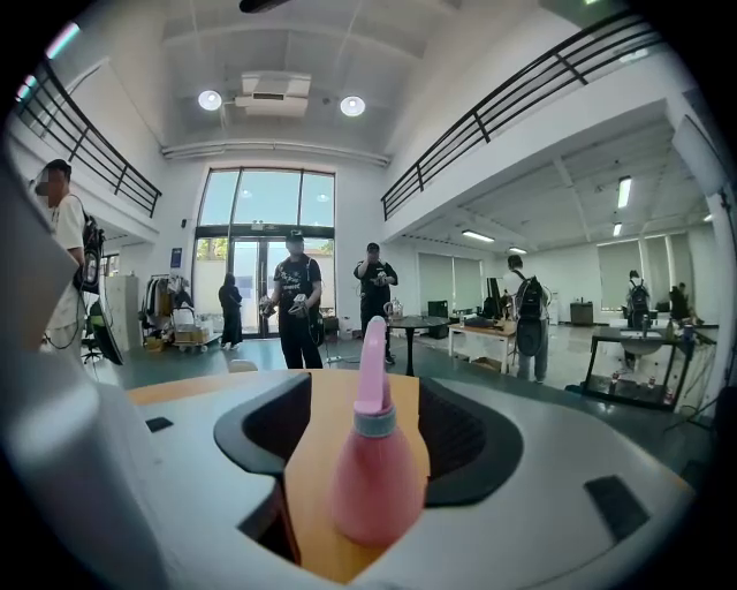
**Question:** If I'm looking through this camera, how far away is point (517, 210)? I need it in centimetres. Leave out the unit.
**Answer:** 205.1

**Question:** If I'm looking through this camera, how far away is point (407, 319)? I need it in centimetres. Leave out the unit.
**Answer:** 150.8

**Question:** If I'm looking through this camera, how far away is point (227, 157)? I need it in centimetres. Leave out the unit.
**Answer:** 244.0

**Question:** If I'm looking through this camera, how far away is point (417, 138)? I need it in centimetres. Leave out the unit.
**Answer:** 239.1

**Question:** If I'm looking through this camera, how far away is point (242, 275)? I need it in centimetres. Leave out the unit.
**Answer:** 287.4

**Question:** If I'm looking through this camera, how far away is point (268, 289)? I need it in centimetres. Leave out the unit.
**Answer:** 303.1

